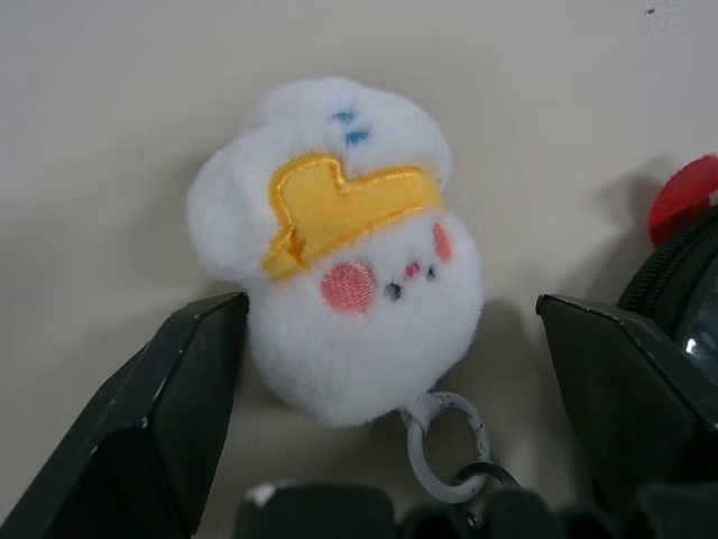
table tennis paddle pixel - Not found
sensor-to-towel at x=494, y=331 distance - Not in this picture
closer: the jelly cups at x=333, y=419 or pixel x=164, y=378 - No jelly cups in this image
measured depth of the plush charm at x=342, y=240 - 0.085 m
